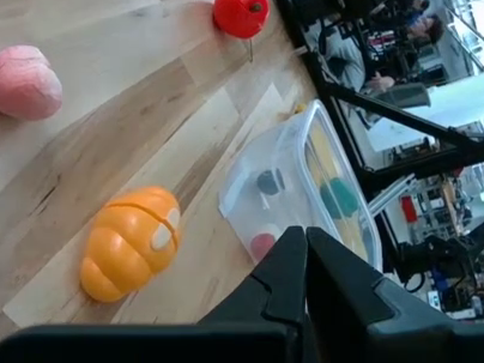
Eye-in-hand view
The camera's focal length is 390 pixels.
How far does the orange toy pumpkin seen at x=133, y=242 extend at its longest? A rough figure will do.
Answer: 6 cm
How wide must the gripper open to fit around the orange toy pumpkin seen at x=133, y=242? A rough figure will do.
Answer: 4 cm
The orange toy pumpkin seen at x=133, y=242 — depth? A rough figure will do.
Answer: 19 cm
